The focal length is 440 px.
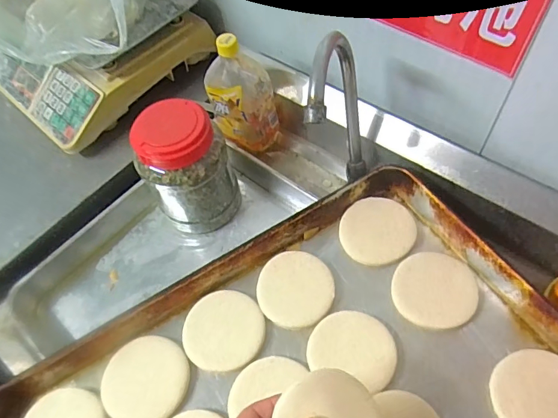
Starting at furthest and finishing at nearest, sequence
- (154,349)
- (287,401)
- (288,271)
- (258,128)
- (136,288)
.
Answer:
1. (258,128)
2. (136,288)
3. (288,271)
4. (154,349)
5. (287,401)

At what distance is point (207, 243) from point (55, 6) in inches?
18.89

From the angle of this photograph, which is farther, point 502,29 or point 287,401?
point 502,29

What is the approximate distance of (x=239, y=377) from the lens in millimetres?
507

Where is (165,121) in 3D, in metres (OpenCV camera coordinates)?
(-0.153, -0.119, 0.589)

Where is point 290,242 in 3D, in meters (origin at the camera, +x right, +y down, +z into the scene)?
(0.016, 0.047, 0.609)

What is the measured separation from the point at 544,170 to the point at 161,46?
689 millimetres

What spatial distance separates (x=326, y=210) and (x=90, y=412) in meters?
0.387

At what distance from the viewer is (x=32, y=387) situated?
0.513m

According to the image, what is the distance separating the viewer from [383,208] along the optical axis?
62.2 cm

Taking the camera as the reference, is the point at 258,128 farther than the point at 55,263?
Yes

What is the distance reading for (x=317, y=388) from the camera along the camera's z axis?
1.264 ft

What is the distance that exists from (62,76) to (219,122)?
0.324 m

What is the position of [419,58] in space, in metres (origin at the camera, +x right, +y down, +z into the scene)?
(0.194, -0.208, 0.604)

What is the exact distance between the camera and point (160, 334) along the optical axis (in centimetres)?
54.9

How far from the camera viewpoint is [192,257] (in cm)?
68.9

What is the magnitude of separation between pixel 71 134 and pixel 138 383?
47.4 cm

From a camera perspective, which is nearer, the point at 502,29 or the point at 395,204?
the point at 502,29

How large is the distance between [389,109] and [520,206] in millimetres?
248

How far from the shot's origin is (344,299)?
56.5 cm

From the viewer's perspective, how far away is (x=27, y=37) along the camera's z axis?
0.768 metres

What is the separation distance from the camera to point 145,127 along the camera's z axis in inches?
23.19

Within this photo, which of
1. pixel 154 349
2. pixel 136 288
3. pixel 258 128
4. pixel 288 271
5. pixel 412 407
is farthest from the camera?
pixel 258 128
